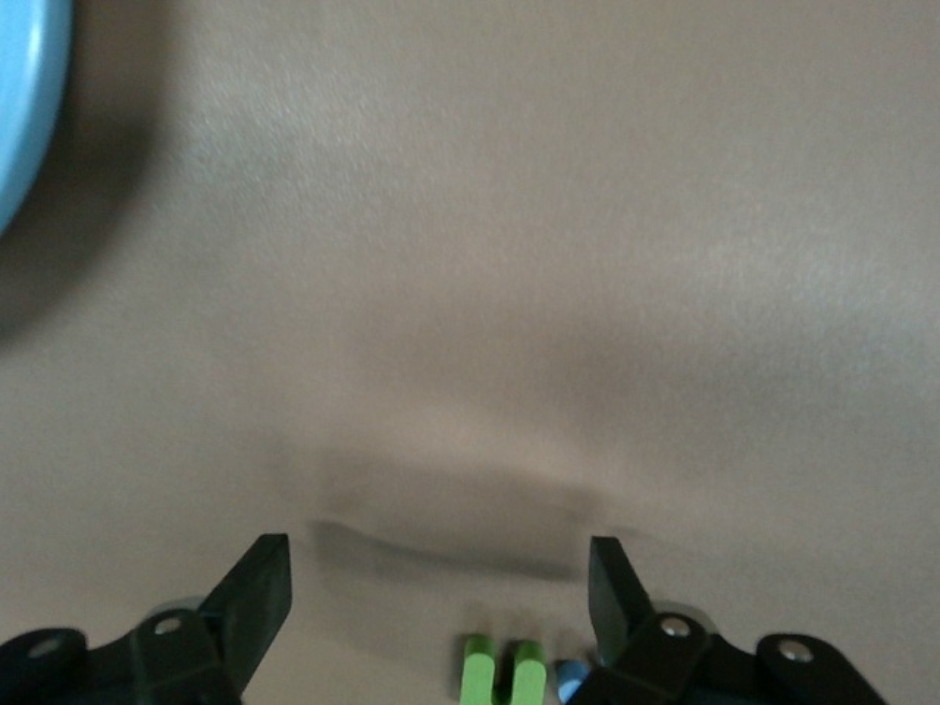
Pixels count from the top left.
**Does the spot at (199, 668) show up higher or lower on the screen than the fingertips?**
lower

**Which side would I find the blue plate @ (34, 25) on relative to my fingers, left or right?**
left

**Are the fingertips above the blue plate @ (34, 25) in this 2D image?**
no

